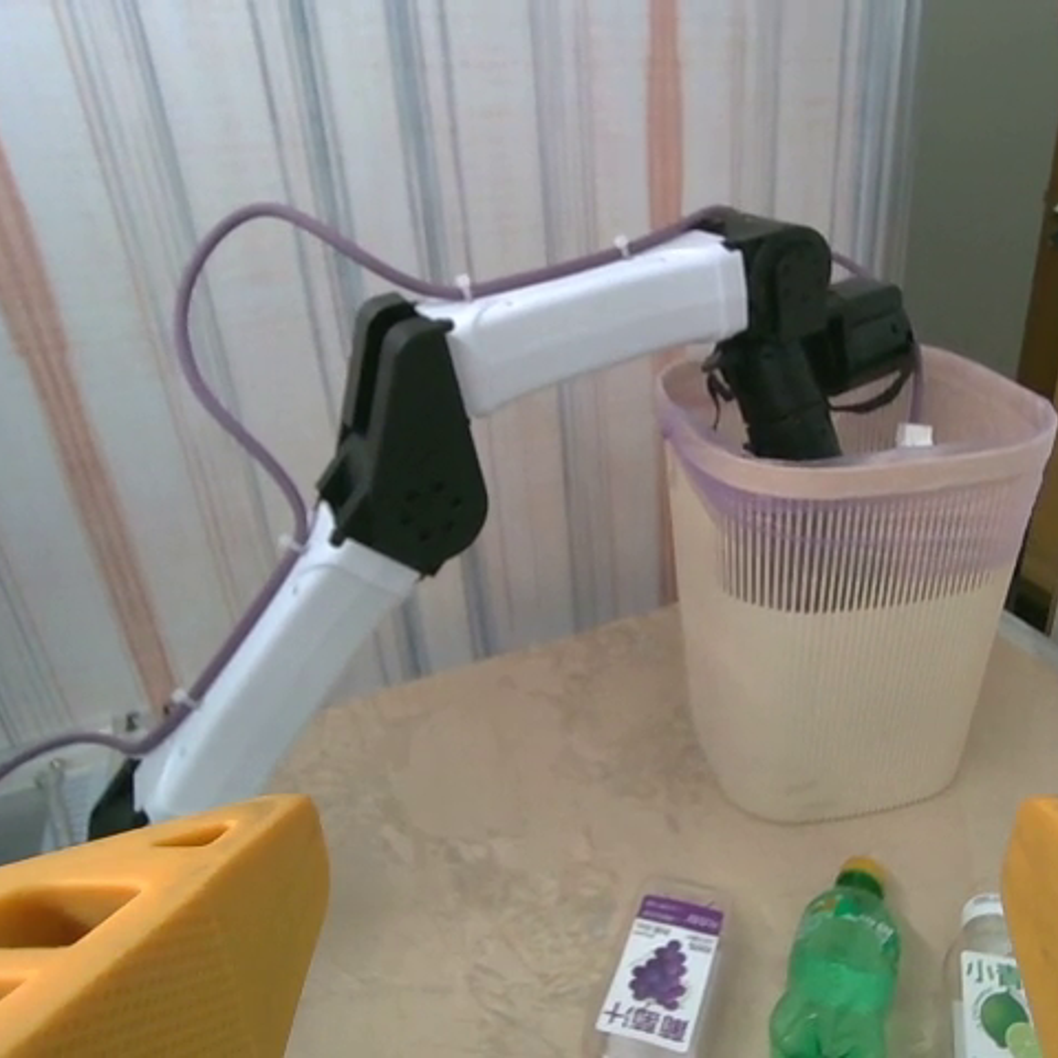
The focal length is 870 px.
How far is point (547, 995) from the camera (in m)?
0.534
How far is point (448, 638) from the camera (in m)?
0.905
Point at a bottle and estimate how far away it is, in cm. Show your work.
Pixel: (832, 1012)
Endpoints: (792, 954), (895, 967)
Size in pixels = √((895 − 792)² + (967 − 954)²) = 104 px
Actual size ≈ 5.9 cm
Distance = focal length × actual size ÷ size in pixels = 870 × 5.9 ÷ 104 = 49.4 cm
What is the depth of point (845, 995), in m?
0.476
